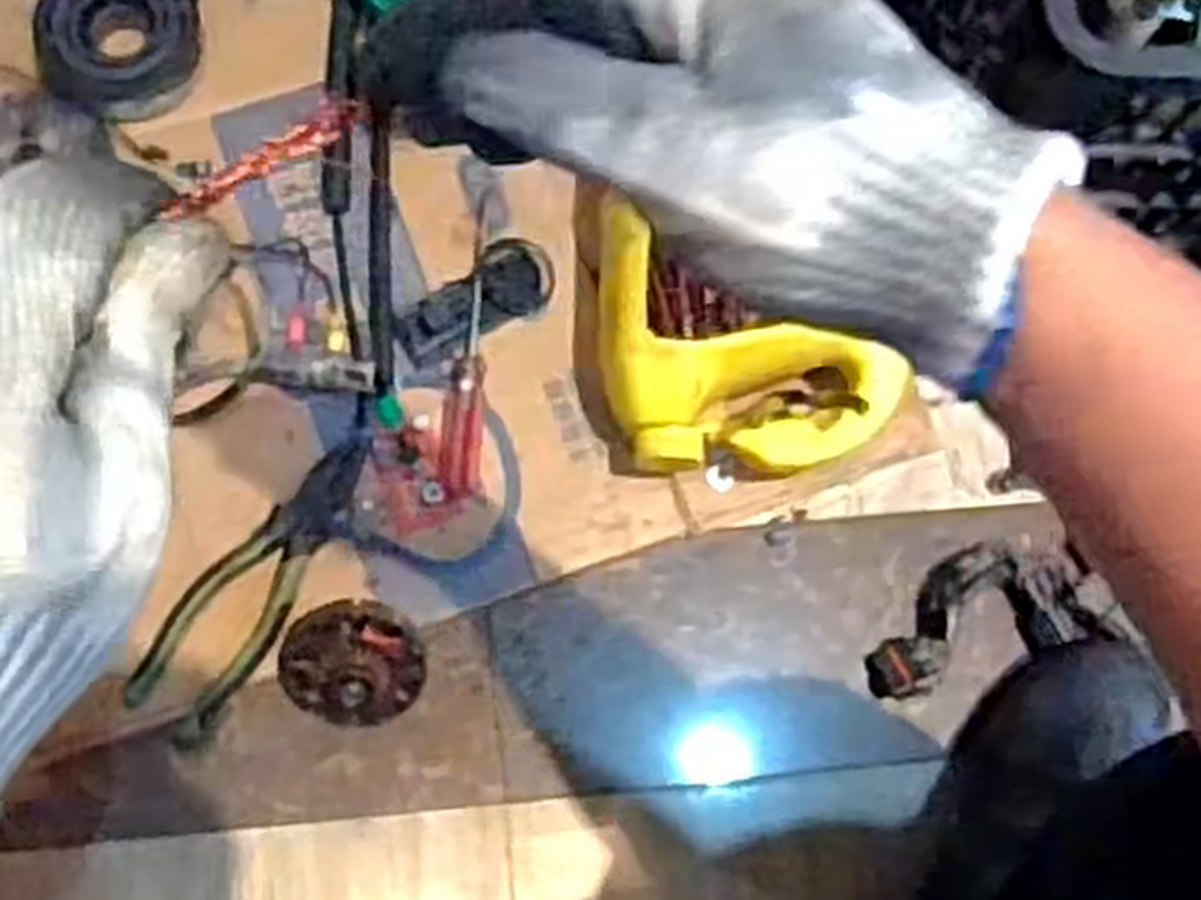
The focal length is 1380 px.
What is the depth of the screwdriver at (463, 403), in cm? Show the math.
Edge pixels: (471, 317), (471, 502)
True span parallel to the image plane ≈ 11.4 cm
Span in pixels = 502 − 317 = 185 px
Distance from the camera = focal length × true span / span in pixels = 1380 × 11.4 / 185 = 85.0 cm
